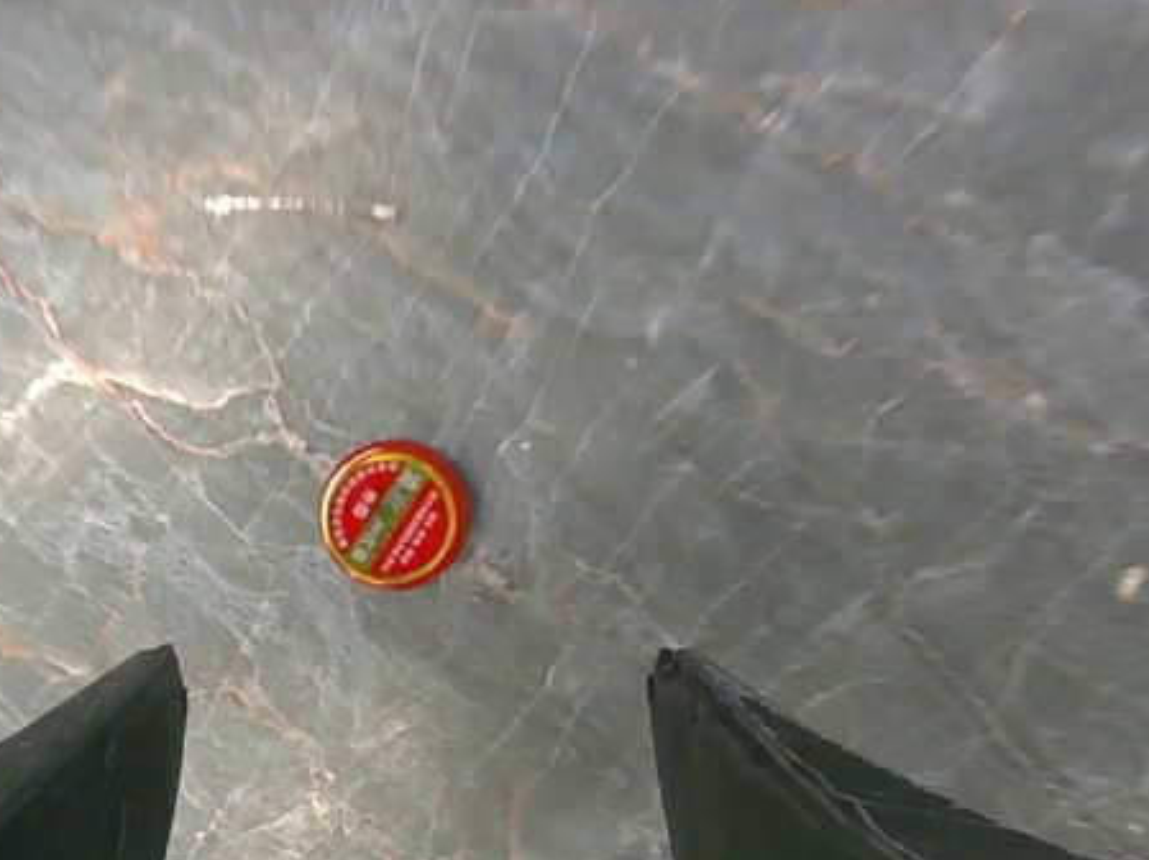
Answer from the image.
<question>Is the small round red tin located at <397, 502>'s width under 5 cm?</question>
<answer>yes</answer>
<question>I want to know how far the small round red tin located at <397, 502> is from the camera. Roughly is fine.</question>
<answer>about 7 in</answer>
